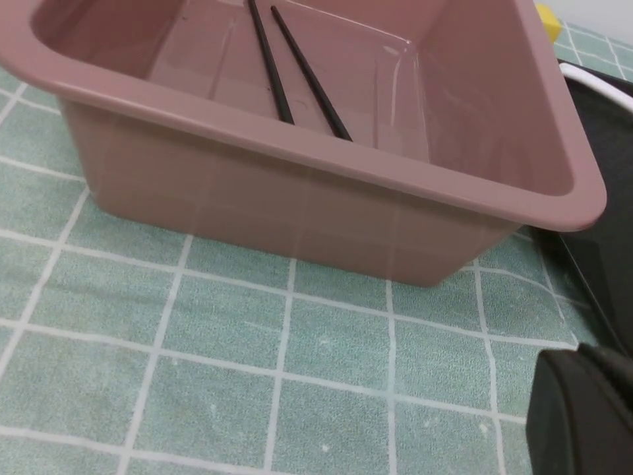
Is the gap between the camera and the pink container located at [316, 141] smaller than 40 centimetres? Yes or no?
Answer:
Yes.
Distance between the spot at [200, 326] and the pink container located at [316, 141] please
Roughly is fine.
Answer:
~9 centimetres.
distance from camera to the spot at [291, 61]? Roughly is fine.
Answer:
~38 centimetres.
